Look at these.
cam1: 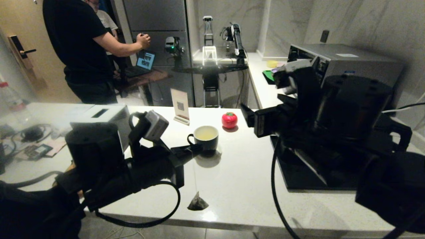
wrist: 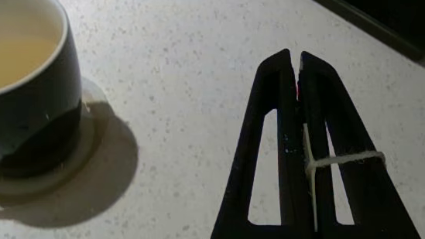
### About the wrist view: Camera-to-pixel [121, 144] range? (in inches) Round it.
14

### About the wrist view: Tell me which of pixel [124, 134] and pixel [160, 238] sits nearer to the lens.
pixel [160, 238]

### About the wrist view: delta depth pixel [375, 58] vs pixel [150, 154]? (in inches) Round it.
2

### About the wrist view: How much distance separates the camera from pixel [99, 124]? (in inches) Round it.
15

